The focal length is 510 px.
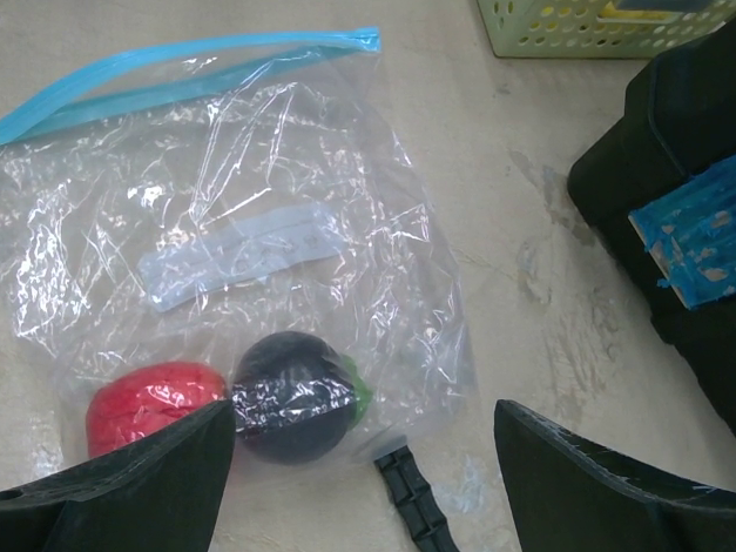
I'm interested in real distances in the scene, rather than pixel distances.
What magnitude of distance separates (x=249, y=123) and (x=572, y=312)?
0.843ft

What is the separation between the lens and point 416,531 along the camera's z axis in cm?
28.0

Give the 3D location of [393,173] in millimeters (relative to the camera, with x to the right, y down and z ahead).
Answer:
(18, -71, 356)

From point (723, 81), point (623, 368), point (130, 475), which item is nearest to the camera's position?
point (130, 475)

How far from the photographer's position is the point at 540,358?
340 mm

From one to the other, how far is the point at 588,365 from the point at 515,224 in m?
0.110

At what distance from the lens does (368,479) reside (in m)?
0.290

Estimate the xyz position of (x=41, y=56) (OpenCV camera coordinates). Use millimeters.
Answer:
(-208, -139, 323)

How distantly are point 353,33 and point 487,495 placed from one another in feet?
0.970

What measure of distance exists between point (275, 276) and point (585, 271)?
0.729ft

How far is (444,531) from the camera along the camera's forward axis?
282 millimetres

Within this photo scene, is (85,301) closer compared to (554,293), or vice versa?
(85,301)

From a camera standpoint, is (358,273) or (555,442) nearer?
(555,442)

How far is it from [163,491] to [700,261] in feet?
0.961

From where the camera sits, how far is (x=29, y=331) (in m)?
0.273

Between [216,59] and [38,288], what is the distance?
0.538ft

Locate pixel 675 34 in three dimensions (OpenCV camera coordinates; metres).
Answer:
(0.254, -0.199, 0.416)

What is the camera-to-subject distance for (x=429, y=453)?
0.303 meters

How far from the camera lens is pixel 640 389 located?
35.0 cm

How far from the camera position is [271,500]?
27.6 centimetres

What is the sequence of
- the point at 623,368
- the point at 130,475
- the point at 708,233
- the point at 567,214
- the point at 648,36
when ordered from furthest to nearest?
the point at 648,36 → the point at 567,214 → the point at 623,368 → the point at 708,233 → the point at 130,475

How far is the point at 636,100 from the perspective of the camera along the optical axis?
0.294 metres

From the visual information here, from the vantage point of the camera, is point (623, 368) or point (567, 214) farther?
point (567, 214)
